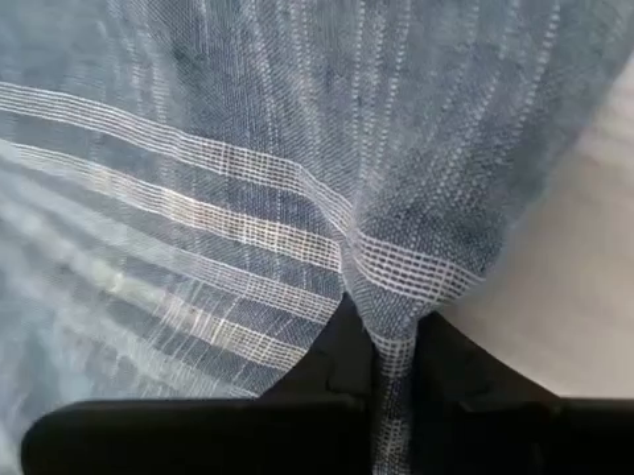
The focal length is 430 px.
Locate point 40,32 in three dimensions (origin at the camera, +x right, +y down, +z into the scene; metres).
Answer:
(-0.086, -0.064, 0.137)

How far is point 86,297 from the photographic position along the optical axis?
14.8 cm

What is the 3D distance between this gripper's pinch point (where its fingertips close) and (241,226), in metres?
0.043

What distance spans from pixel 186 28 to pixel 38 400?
14.9 cm

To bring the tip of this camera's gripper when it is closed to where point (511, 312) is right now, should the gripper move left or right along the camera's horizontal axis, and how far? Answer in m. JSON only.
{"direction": "right", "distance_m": 0.024}

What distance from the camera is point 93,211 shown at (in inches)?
5.51

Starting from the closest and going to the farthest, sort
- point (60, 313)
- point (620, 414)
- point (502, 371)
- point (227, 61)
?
1. point (620, 414)
2. point (502, 371)
3. point (227, 61)
4. point (60, 313)

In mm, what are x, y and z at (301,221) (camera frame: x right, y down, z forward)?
(-4, -4, 108)

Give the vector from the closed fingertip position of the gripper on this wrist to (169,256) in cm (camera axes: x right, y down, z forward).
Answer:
(-6.0, -1.3, 2.1)

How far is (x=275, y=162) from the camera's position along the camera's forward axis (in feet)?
0.353

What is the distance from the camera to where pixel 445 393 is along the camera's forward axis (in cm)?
6.0

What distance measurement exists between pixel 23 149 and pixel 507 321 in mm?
158

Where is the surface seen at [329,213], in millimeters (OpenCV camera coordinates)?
(3, -6, 102)

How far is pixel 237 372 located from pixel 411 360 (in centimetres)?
6.0

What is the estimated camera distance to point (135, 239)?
0.443ft

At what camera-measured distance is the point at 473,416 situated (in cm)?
5.2

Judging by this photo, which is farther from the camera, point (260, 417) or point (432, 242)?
point (432, 242)

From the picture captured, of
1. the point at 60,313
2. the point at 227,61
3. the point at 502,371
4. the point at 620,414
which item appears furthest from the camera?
the point at 60,313

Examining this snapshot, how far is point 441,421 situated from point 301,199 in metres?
0.062

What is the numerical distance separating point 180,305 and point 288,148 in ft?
0.193

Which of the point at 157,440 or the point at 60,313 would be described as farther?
the point at 60,313

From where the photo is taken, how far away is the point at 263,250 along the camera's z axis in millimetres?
113

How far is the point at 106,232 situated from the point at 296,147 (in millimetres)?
75

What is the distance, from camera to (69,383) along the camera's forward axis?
15.8 cm

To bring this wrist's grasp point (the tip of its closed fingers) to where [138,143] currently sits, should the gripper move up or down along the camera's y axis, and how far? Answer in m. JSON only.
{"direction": "up", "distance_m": 0.046}

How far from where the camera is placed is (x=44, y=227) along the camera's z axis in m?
0.154

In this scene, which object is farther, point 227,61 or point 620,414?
point 227,61
